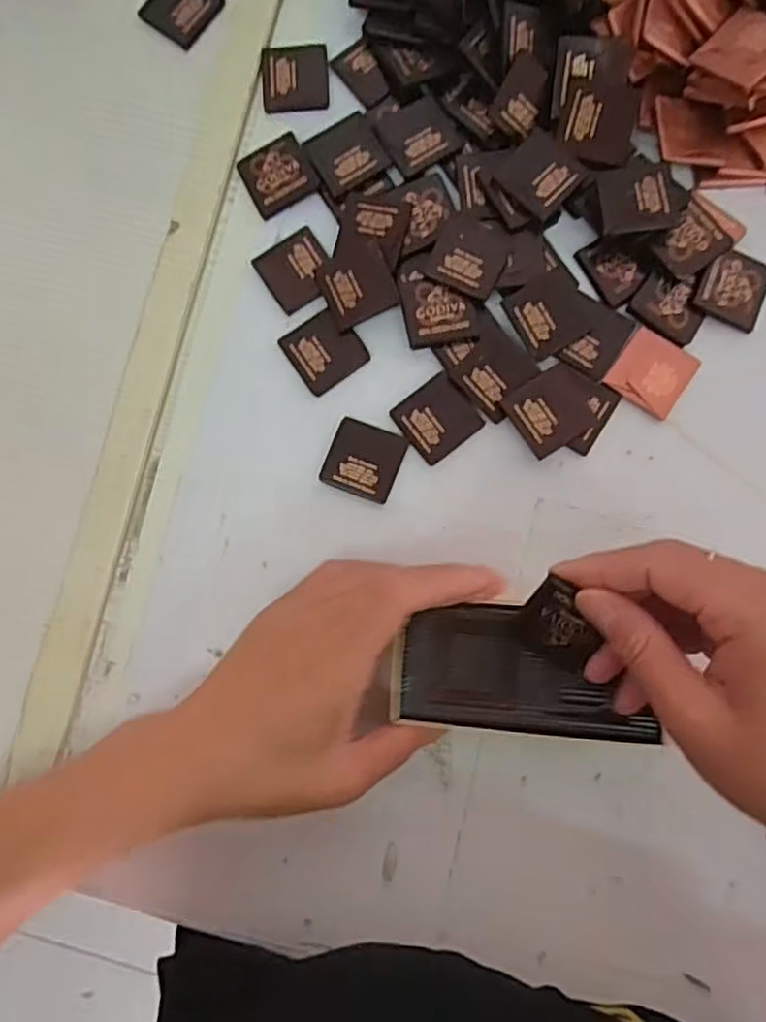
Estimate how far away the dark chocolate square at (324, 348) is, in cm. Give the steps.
Edges: (296, 372), (354, 331)
Actual size: about 3.5 cm
Apparent size = sqrt((354 - 296)^2 + (372 - 331)^2) = 71 px
Focal length: about 690 px
Depth = focal length * actual size / apparent size = 690 * 3.5 / 71 = 34.0 cm
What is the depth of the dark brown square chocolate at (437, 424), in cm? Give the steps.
Edges: (410, 444), (467, 398)
Actual size: about 3.5 cm
Apparent size = sqrt((467 - 410)^2 + (444 - 398)^2) = 73 px
Depth = focal length * actual size / apparent size = 690 * 3.5 / 73 = 33.1 cm
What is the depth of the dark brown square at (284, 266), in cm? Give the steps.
Edges: (267, 289), (325, 251)
Actual size: about 3.4 cm
Apparent size = sqrt((325 - 267)^2 + (289 - 251)^2) = 69 px
Depth = focal length * actual size / apparent size = 690 * 3.4 / 69 = 34.0 cm
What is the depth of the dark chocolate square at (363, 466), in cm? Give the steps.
Edges: (329, 446), (397, 473)
Actual size: about 3.5 cm
Apparent size = sqrt((397 - 329)^2 + (473 - 446)^2) = 73 px
Depth = focal length * actual size / apparent size = 690 * 3.5 / 73 = 33.1 cm
